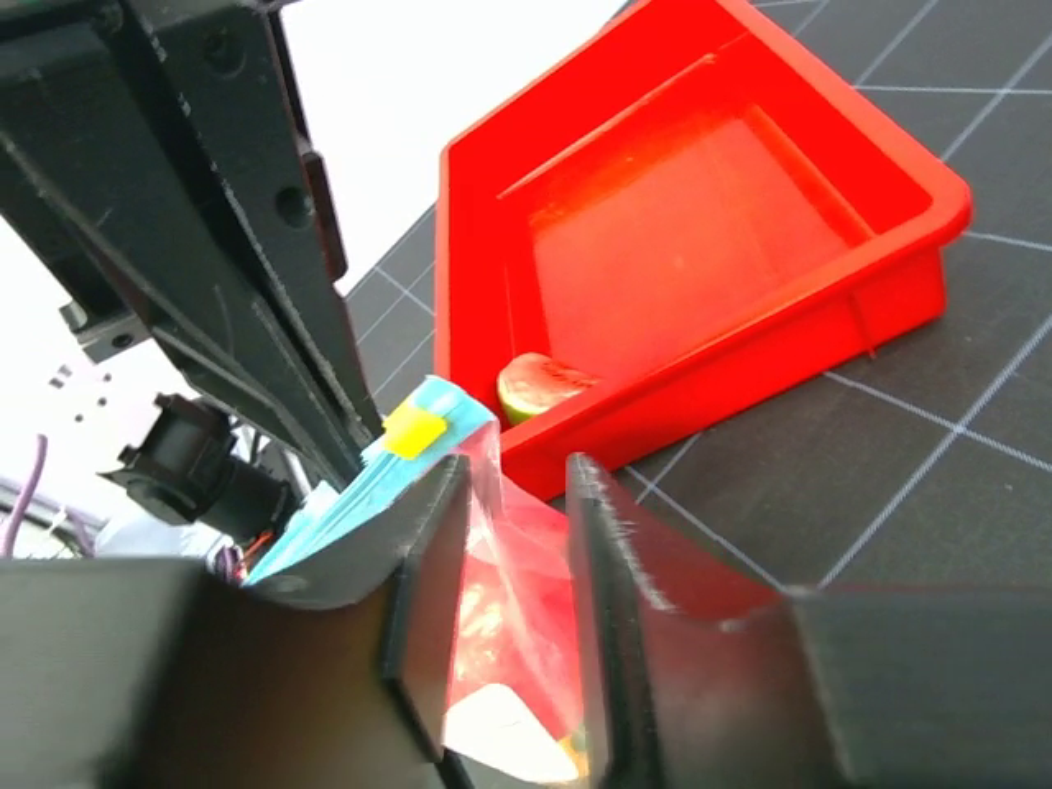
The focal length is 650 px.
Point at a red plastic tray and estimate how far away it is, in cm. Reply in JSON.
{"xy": [687, 217], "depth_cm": 49.0}
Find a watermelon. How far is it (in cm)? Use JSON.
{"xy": [535, 382], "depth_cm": 43.1}
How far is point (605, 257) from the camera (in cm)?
52.1
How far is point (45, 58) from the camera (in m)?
0.106
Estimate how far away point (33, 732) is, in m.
0.029
